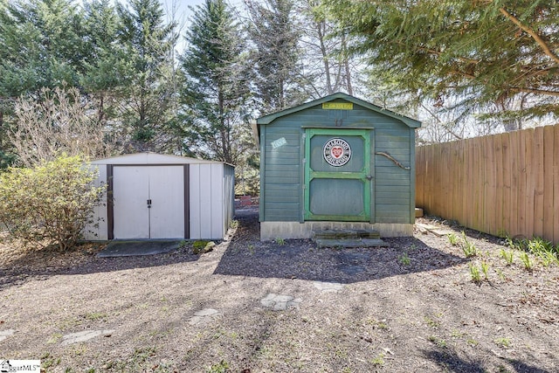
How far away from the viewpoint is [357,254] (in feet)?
15.0

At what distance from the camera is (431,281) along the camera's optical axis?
3361 mm

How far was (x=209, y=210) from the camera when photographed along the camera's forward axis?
5988 mm

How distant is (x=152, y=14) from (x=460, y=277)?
16548mm

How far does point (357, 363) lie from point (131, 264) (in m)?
3.98

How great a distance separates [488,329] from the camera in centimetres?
227

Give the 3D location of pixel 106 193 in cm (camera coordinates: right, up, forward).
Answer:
(-356, -14, 588)

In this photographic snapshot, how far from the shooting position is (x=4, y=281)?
3.92 meters

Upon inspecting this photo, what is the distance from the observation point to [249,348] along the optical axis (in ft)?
6.70

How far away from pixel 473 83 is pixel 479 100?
45 centimetres

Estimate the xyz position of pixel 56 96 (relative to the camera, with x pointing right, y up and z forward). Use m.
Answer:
(-8.43, 3.40, 10.81)

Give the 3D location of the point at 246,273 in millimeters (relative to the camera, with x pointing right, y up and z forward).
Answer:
(-437, -1166, 3824)

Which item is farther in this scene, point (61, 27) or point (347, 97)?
point (61, 27)

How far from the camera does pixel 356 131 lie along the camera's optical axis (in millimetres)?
5543

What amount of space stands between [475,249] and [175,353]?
447 centimetres

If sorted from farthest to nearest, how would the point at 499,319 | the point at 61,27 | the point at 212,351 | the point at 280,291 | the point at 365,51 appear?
the point at 61,27 > the point at 365,51 > the point at 280,291 > the point at 499,319 > the point at 212,351

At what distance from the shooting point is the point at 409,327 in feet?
7.70

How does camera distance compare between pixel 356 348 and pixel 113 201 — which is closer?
pixel 356 348

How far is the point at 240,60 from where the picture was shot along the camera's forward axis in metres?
12.5

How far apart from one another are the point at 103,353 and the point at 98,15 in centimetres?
1615

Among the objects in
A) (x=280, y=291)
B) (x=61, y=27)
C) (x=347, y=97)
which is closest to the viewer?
(x=280, y=291)

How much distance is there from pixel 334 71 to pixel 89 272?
443 inches

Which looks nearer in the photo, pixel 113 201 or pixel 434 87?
pixel 434 87
